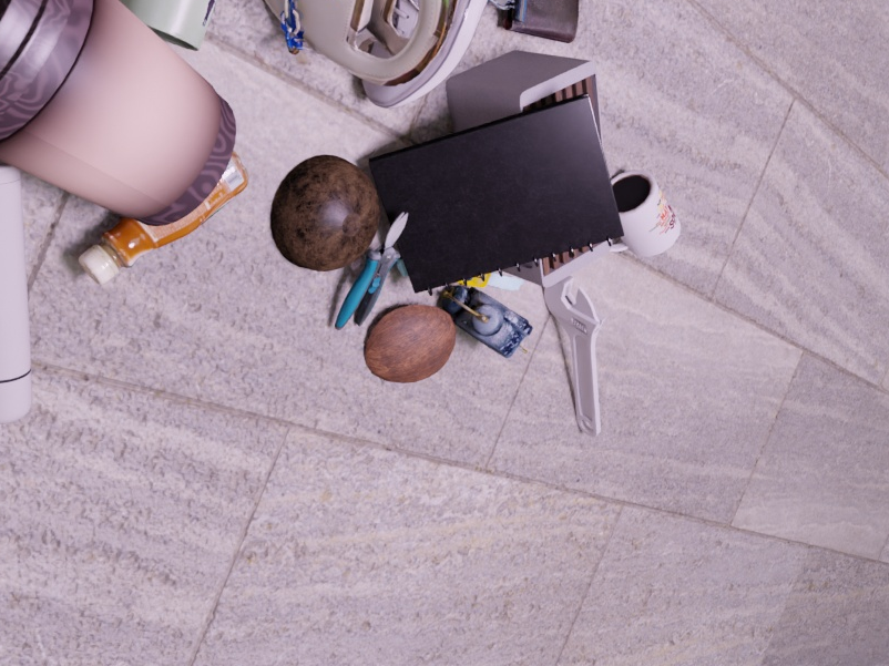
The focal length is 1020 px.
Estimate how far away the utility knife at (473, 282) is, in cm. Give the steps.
Opposite edges: (395, 269), (523, 284)
Actual size across the line of sight ≈ 15.2 cm
Apparent size = √((523 - 395)² + (284 - 269)²) = 129 px
Distance = focal length · actual size / apparent size = 1020 · 15.2 / 129 = 120.2 cm
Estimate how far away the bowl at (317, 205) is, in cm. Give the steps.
Opposite edges: (324, 154), (324, 271)
Actual size across the line of sight ≈ 11.9 cm
Apparent size = 271 - 154 = 117 px
Distance = focal length · actual size / apparent size = 1020 · 11.9 / 117 = 103.7 cm
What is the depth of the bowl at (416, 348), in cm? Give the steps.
Opposite edges: (364, 343), (455, 343)
Actual size across the line of sight ≈ 10.3 cm
Apparent size = 455 - 364 = 91 px
Distance = focal length · actual size / apparent size = 1020 · 10.3 / 91 = 115.5 cm
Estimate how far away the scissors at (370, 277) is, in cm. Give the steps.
Opposite edges: (405, 212), (341, 329)
Actual size across the line of sight ≈ 14.2 cm
Apparent size = √((405 - 341)² + (329 - 212)²) = 133 px
Distance = focal length · actual size / apparent size = 1020 · 14.2 / 133 = 108.9 cm
